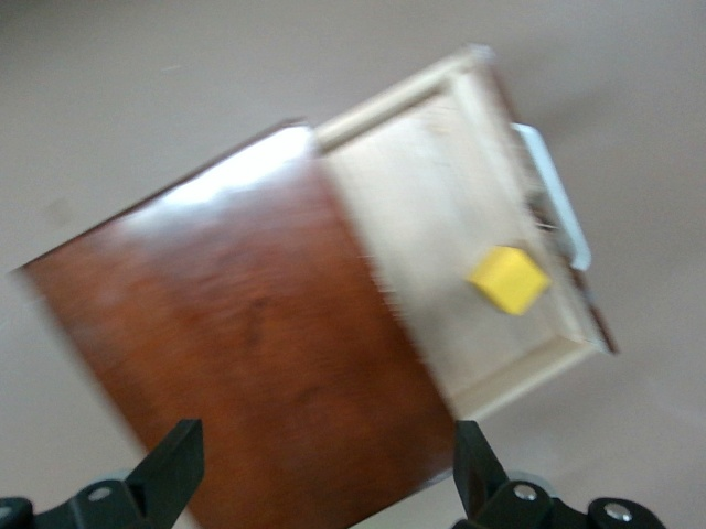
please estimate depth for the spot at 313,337 It's 36.5 cm away.
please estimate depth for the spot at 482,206 It's 45.3 cm away.
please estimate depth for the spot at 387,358 It's 37.2 cm away.
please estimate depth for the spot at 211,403 It's 36.8 cm away.
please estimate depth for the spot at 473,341 It's 47.4 cm away.
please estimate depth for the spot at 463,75 It's 41.4 cm away.
